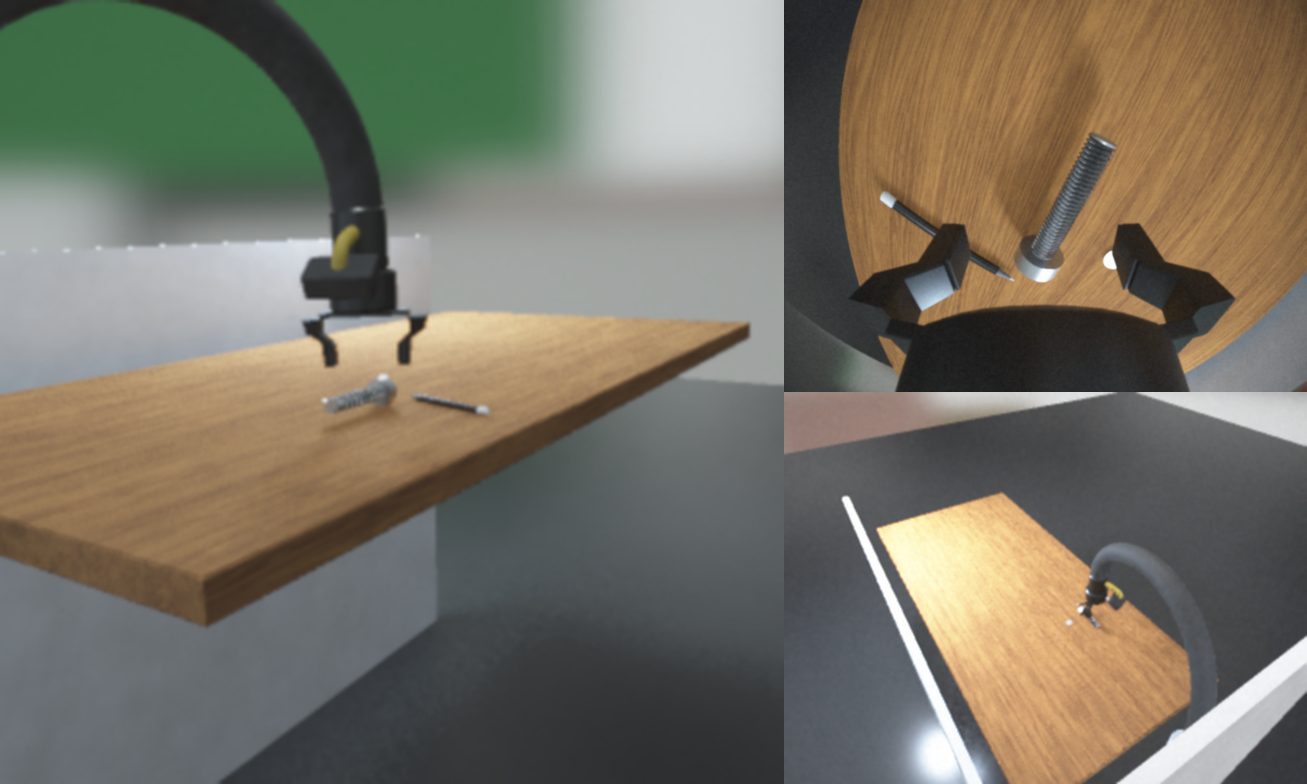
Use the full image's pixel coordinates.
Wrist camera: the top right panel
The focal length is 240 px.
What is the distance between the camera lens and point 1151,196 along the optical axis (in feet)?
0.472

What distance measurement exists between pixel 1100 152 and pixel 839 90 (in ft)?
4.210

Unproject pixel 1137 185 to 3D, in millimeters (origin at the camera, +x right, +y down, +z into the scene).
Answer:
(58, -7, 140)

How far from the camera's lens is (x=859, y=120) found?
0.119m

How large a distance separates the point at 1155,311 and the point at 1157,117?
19.6 centimetres

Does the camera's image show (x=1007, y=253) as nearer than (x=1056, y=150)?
No

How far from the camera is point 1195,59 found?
0.328 ft

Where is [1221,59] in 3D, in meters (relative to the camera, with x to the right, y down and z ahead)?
(0.106, -0.082, 0.097)

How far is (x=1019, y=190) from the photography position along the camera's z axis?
0.143 metres

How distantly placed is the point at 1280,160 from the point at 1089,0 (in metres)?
0.189

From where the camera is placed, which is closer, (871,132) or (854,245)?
(871,132)

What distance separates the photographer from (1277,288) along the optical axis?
21.7cm

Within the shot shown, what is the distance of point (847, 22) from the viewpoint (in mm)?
590

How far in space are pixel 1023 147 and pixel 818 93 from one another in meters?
1.397

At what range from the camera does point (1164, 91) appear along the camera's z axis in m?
0.112

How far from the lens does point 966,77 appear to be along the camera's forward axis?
0.364 feet
